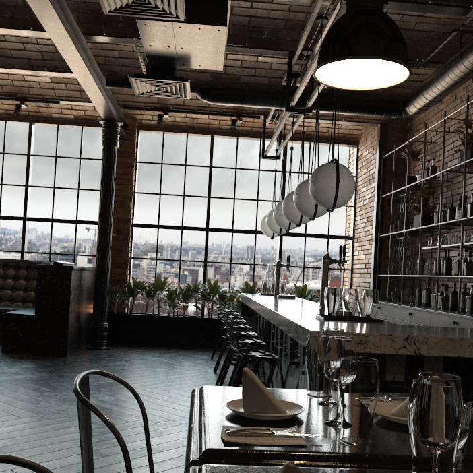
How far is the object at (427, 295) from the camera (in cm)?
716.5
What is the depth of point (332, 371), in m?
1.641
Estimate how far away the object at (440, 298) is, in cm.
672.0
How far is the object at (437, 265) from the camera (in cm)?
691.0
